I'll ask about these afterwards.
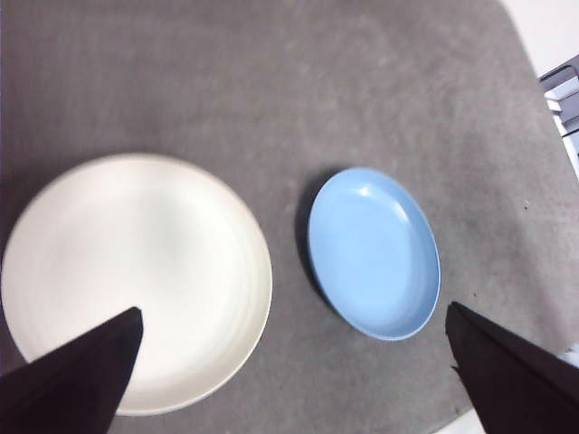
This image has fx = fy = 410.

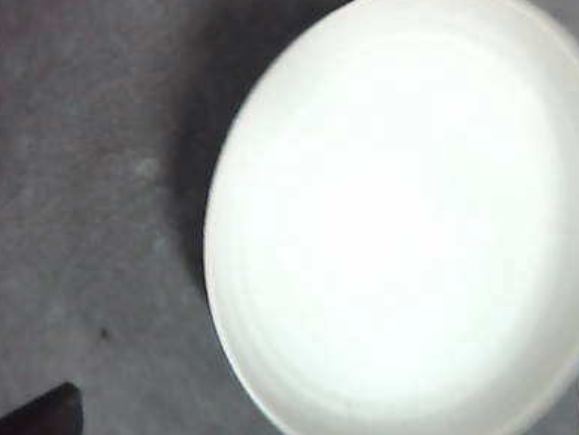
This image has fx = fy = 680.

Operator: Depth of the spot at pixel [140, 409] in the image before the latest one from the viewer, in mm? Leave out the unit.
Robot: 291
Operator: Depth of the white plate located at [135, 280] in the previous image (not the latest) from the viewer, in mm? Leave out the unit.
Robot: 342
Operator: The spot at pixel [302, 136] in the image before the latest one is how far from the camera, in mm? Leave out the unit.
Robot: 495
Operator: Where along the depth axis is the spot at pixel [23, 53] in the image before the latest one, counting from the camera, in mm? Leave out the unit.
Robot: 347
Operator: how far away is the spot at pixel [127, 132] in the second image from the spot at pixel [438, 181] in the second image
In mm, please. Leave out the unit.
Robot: 137
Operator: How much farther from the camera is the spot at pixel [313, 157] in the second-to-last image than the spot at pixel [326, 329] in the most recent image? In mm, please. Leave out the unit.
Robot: 194
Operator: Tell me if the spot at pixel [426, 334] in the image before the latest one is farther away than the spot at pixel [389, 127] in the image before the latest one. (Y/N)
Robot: N
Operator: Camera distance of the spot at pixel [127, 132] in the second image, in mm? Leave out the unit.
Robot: 274
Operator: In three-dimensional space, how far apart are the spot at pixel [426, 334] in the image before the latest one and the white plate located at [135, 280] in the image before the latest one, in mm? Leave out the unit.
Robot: 352
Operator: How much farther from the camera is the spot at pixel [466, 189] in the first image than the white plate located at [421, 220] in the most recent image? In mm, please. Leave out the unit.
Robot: 355
